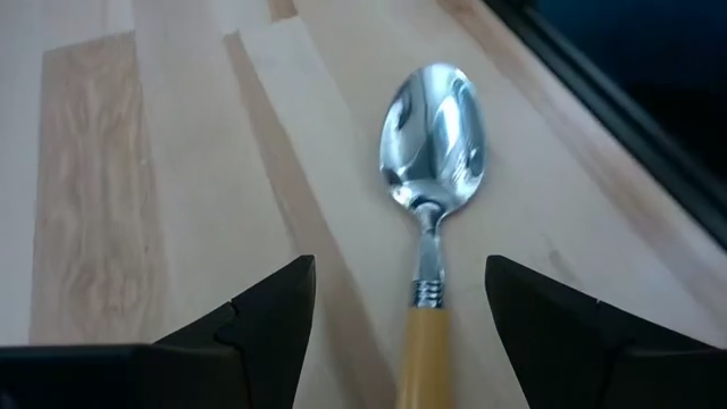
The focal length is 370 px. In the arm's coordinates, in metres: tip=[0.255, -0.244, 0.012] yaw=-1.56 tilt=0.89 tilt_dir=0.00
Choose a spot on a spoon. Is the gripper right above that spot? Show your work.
Spoon: pixel (437, 149)
Where the gripper would land: (397, 289)
Error right in the image ≈ 0.014 m
Error up in the image ≈ 0.043 m
Image right, in the arm's axes = (cos(yaw), sin(yaw)) = (cos(-1.56), sin(-1.56)) = (0.011, -1.000)
Image up, in the arm's axes = (-sin(yaw), cos(yaw)) = (1.000, 0.011)
Move = error right × image right + error up × image up = 0.014 × (0.011, -1.000) + 0.043 × (1.000, 0.011) = (0.043, -0.014) m
Target = tip + move = (0.255, -0.244) + (0.043, -0.014) = (0.298, -0.258) m
Distance to move = √(0.043² + (-0.014)²) = 0.045 m
Lined up (within 0.02 m)? 0.045 ≥ 0.02, so no
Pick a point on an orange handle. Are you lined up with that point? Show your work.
Orange handle: pixel (426, 362)
Where the gripper would land: (397, 289)
Error right in the image ≈ 0.007 m
Error up in the image ≈ -0.024 m
Image right, in the arm's axes = (cos(yaw), sin(yaw)) = (cos(-1.56), sin(-1.56)) = (0.011, -1.000)
Image up, in the arm's axes = (-sin(yaw), cos(yaw)) = (1.000, 0.011)
Move = error right × image right + error up × image up = 0.007 × (0.011, -1.000) + (-0.024) × (1.000, 0.011) = (-0.024, -0.007) m
Target = tip + move = (0.255, -0.244) + (-0.024, -0.007) = (0.231, -0.251) m
Distance to move = √((-0.024)² + (-0.007)²) = 0.025 m
Lined up (within 0.02 m)? 0.025 ≥ 0.02, so no
